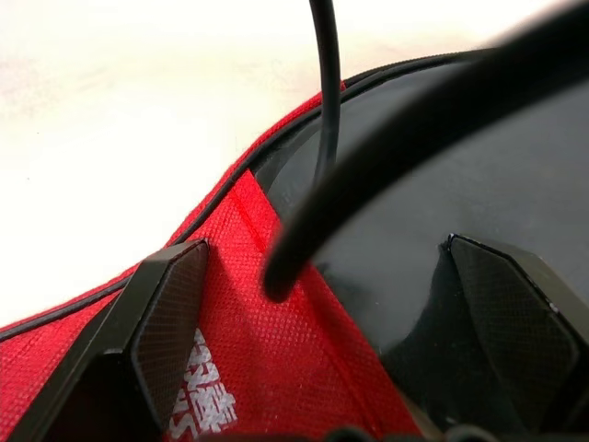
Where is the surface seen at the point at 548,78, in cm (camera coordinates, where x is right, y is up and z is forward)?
(5.5, 3.0, 7.6)

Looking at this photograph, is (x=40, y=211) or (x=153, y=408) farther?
(x=40, y=211)

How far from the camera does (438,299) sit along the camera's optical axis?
0.317 ft

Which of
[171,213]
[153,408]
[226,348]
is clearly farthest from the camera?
[171,213]

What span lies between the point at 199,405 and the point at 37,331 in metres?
0.050

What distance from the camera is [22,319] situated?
0.321ft

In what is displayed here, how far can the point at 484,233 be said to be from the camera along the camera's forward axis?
10.6 cm

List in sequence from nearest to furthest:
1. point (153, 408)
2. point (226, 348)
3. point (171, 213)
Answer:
point (153, 408) < point (226, 348) < point (171, 213)

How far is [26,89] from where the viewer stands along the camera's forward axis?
0.492 ft

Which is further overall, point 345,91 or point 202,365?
point 345,91

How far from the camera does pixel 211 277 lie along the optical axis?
9.9 centimetres

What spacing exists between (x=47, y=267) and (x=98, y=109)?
0.231ft

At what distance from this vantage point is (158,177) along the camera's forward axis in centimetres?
12.9

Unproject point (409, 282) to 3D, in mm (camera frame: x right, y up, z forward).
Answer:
(33, -17, 98)

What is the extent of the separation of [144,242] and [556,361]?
10.9 centimetres

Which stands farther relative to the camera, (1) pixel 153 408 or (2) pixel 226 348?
(2) pixel 226 348

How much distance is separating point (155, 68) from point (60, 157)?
0.186ft

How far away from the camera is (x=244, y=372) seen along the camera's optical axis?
0.284 feet

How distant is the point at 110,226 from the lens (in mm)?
118

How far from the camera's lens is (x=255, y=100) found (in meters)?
0.151

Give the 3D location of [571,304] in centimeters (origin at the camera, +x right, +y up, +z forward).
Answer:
(5.1, -1.5, 6.5)

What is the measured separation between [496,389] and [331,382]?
41 mm

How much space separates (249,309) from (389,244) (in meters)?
0.043
